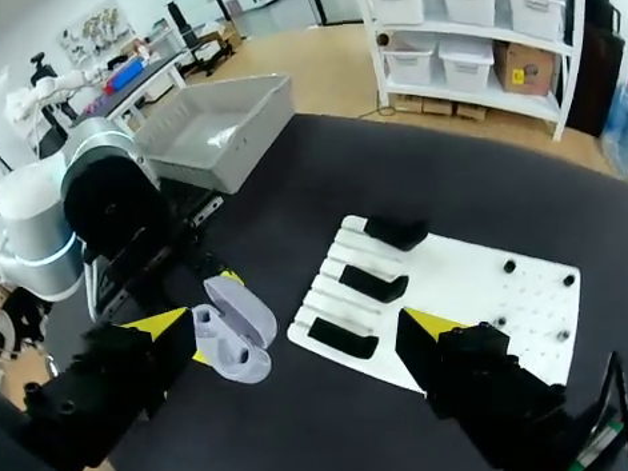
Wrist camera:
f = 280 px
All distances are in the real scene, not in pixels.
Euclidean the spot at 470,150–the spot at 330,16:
3.55 metres
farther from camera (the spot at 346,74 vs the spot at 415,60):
The spot at 346,74
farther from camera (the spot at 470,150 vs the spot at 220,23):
The spot at 220,23
